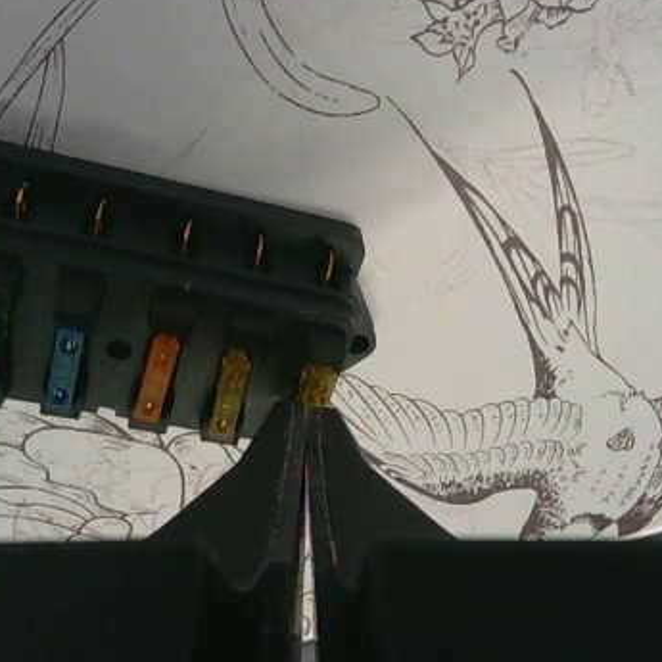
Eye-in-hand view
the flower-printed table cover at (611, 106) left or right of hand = right
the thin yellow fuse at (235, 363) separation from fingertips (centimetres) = 1.5
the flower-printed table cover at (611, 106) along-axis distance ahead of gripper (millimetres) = 55
